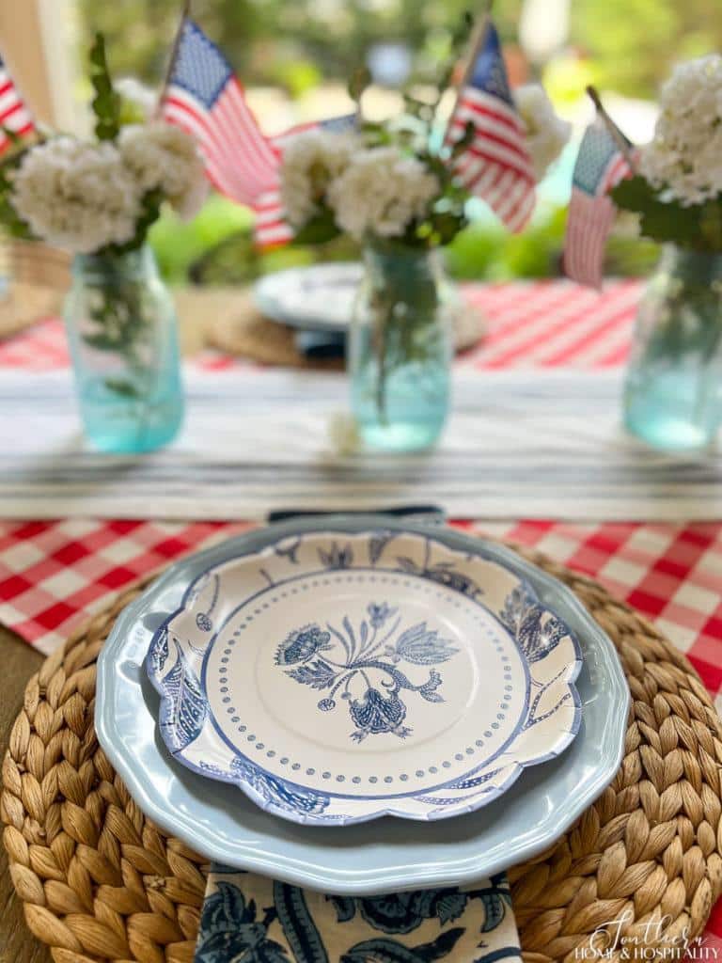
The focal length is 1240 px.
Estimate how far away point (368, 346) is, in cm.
103.9
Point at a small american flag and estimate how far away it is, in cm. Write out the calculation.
Pixel: (493, 138)
Endpoints: (487, 22), (510, 229)
Apparent size = sqrt((510 - 487)**2 + (229 - 22)**2) = 208 px
Real size ~ 16.1 cm
Distance = focal length * real size / apparent size = 1240 * 16.1 / 208 = 96.0 cm
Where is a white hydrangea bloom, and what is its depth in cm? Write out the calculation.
Pixel: (77, 195)
Endpoints: (18, 168), (135, 221)
Apparent size = sqrt((135 - 18)**2 + (221 - 168)**2) = 128 px
Real size ~ 9.5 cm
Distance = focal length * real size / apparent size = 1240 * 9.5 / 128 = 92.0 cm
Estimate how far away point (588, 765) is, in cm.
67.6
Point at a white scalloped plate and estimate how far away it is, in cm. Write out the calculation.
Pixel: (366, 679)
Endpoints: (147, 668), (573, 686)
Apparent size = sqrt((573 - 147)**2 + (686 - 668)**2) = 426 px
Real size ~ 25.3 cm
Distance = focal length * real size / apparent size = 1240 * 25.3 / 426 = 73.6 cm
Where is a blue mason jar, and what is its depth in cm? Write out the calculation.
Pixel: (123, 351)
Endpoints: (112, 254), (136, 450)
Apparent size = sqrt((136 - 112)**2 + (450 - 254)**2) = 197 px
Real size ~ 16.5 cm
Distance = focal length * real size / apparent size = 1240 * 16.5 / 197 = 103.9 cm
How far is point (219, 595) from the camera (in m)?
0.790
